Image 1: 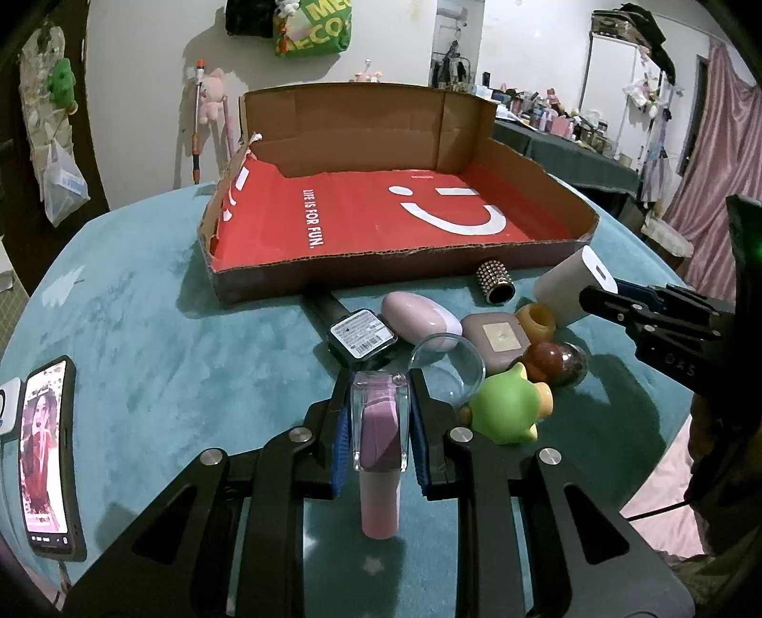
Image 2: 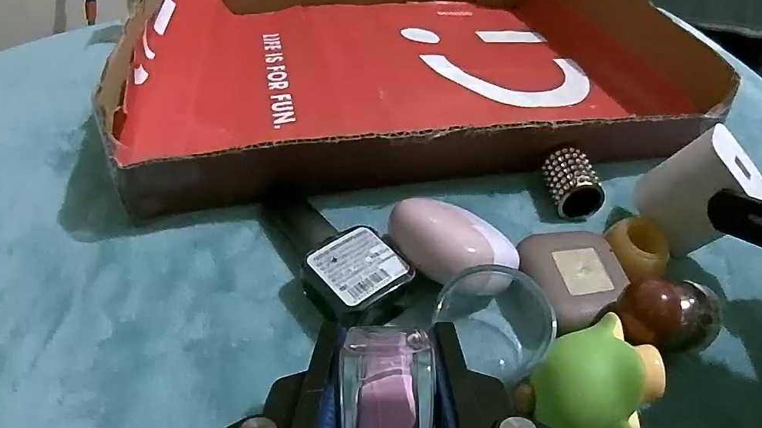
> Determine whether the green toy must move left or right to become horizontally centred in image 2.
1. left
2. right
1.
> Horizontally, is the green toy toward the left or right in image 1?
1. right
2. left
1.
